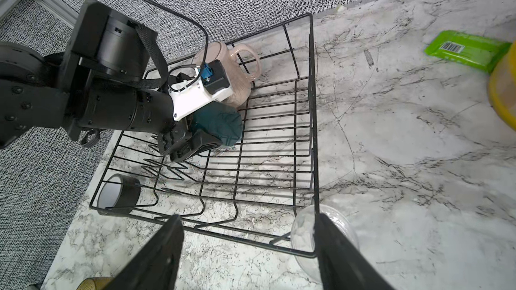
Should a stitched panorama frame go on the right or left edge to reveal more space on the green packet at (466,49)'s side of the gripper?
Right
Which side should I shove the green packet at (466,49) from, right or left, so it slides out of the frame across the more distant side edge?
Right
